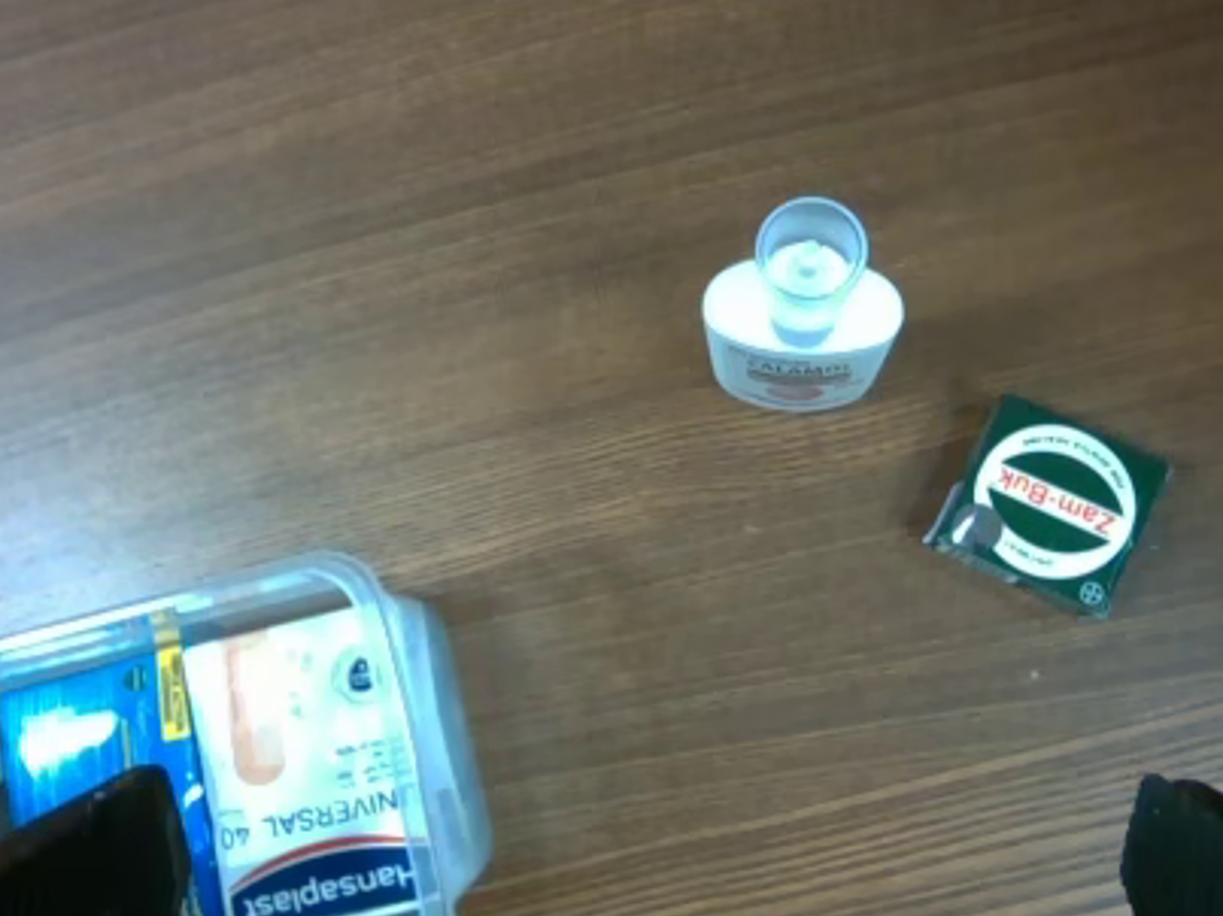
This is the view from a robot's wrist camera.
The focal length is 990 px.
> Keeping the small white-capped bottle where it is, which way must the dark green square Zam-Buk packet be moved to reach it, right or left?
Left.
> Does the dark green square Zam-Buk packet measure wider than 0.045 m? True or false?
True.
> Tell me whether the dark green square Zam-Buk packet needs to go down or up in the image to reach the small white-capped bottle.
Up.
